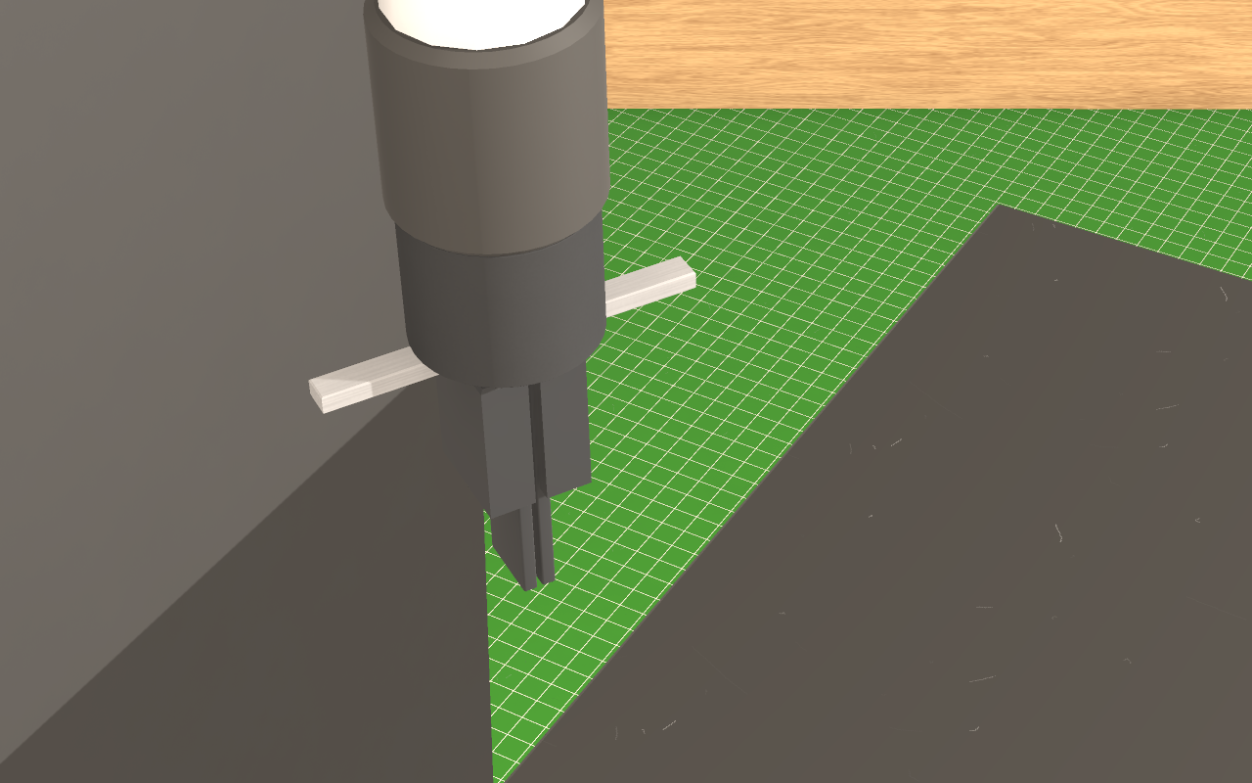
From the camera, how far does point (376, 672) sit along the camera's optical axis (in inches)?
61.54

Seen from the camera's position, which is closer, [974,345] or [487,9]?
[487,9]

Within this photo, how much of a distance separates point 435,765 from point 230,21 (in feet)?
2.066

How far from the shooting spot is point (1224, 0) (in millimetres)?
2905

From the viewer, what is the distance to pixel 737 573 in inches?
41.60

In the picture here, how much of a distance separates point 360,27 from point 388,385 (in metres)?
0.639

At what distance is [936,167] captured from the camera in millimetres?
2886

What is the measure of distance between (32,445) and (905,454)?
40.0 cm

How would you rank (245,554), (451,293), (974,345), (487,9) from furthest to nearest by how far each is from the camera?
(245,554)
(974,345)
(451,293)
(487,9)

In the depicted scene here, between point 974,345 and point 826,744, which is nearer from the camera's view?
point 826,744

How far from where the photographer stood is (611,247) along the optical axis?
275.6cm

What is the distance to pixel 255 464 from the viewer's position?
4.471 ft

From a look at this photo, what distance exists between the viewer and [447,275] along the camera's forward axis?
2.238 feet

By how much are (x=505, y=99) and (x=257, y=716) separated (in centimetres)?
86.8

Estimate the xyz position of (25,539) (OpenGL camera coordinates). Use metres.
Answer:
(-0.281, -0.069, -1.202)

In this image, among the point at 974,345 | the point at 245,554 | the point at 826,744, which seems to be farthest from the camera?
the point at 245,554

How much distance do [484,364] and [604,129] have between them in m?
0.074

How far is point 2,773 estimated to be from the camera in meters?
1.246

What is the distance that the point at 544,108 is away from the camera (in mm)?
646

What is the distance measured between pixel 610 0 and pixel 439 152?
2.277 m

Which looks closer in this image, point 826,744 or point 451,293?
point 451,293

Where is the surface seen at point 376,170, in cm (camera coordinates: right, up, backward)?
(-13.4, 11.8, -137.6)

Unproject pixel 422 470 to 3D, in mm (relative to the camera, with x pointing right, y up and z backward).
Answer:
(-122, -47, -1532)
